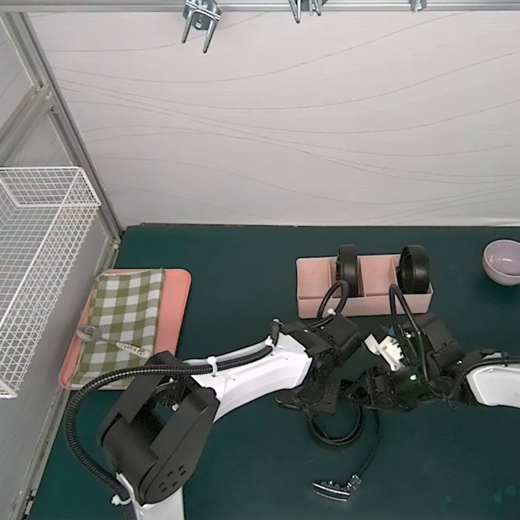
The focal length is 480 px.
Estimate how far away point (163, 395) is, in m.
0.521
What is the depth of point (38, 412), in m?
0.937
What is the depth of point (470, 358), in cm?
71.7
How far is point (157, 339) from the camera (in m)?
1.026
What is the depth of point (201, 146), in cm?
107.5
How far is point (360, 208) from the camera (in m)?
1.225
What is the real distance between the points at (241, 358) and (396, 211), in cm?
77.2
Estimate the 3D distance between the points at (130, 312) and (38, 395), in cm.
23.4
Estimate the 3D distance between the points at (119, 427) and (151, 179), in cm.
77.5
